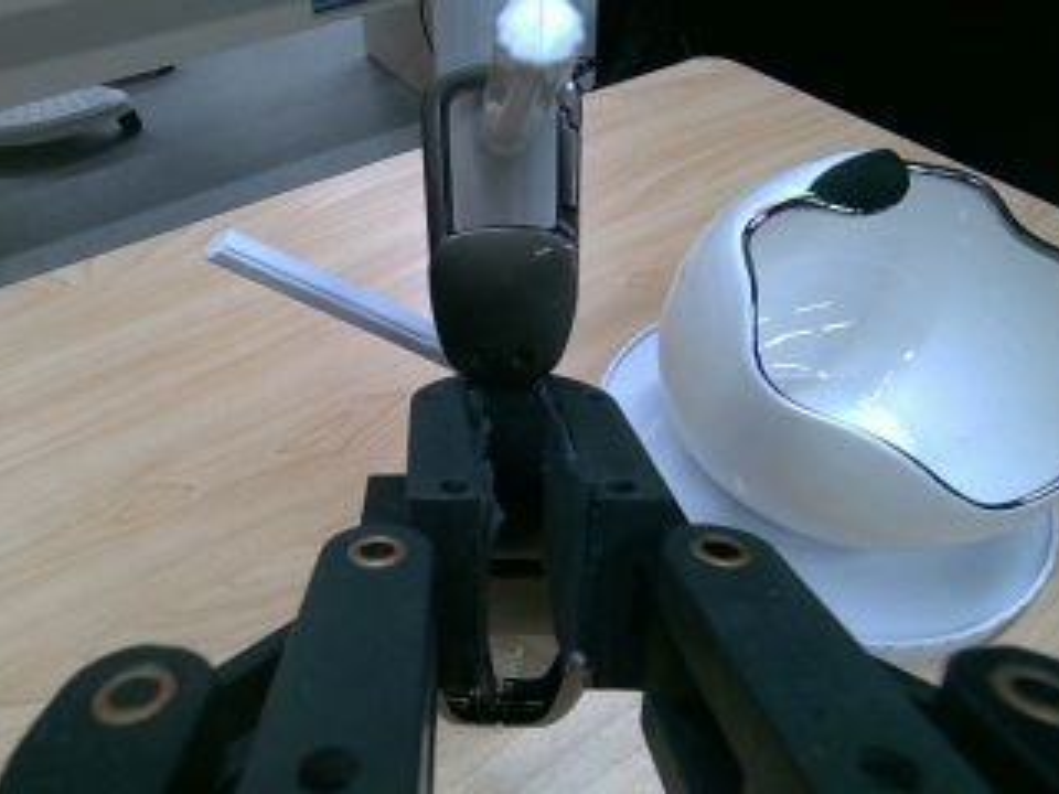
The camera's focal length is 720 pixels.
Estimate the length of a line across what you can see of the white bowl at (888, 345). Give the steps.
Real size ≈ 11.9 cm
Edges: (886, 153), (886, 544)
Size in pixels = 544 - 153 = 391 px
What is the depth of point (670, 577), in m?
0.070
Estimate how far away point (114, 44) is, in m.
1.191
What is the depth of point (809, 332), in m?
0.278
